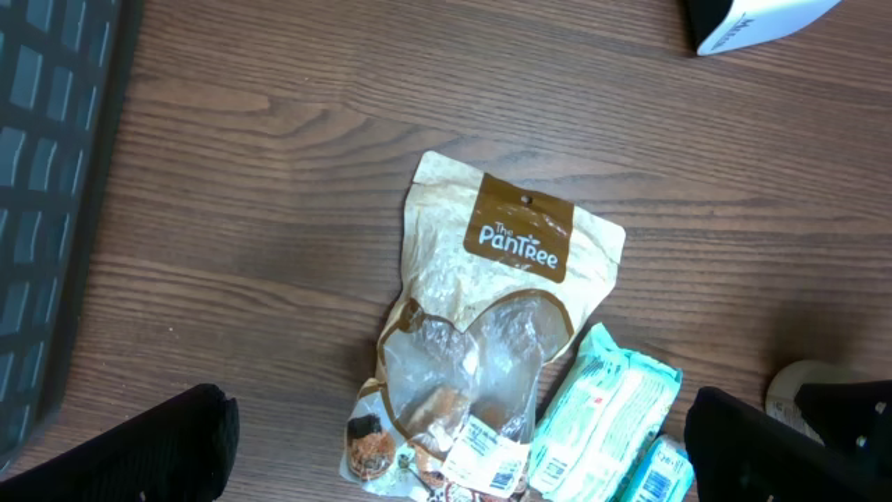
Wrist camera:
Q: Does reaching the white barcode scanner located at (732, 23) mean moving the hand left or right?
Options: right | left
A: right
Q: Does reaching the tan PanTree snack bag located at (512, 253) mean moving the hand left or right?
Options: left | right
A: right
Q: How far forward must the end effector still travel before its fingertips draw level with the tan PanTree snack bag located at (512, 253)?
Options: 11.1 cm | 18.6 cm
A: 18.6 cm
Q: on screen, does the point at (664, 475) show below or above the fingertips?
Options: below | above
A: below
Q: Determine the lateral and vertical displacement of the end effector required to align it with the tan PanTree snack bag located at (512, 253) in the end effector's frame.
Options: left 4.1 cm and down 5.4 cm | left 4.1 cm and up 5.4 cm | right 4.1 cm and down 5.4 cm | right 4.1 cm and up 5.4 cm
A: right 4.1 cm and down 5.4 cm
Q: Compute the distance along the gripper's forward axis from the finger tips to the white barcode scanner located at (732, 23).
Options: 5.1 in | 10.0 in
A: 10.0 in
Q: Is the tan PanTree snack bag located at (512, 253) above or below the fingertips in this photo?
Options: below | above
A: above
